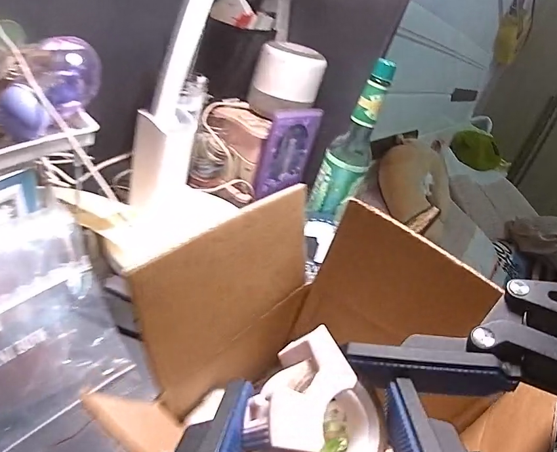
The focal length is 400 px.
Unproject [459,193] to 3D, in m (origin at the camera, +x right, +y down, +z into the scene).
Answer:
(0.612, -0.126, 1.274)

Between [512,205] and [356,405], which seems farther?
[512,205]

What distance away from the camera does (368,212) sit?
0.773 feet

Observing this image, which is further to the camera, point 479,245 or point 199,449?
point 479,245

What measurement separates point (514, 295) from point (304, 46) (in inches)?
19.07

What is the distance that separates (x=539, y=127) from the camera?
2136 mm

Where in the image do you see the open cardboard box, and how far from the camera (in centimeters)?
(214, 285), 19.5 centimeters

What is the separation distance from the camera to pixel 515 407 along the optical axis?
18.0 cm

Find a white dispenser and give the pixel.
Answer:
[321, 418]

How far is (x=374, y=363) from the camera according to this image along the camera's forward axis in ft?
0.373

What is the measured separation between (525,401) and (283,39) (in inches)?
21.78

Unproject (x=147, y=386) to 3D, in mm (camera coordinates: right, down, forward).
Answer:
(-109, 126, 295)

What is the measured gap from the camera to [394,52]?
779 millimetres

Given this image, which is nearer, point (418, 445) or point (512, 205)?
point (418, 445)

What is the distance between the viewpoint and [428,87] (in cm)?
105.1

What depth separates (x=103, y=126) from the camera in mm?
482

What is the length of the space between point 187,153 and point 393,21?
1.027 feet

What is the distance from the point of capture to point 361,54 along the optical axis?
1.660 ft

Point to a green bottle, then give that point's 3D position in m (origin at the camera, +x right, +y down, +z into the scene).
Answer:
(352, 147), at (0.078, -0.085, 0.423)

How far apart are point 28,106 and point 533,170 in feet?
8.934

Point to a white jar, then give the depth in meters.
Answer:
(288, 77), 0.492 meters
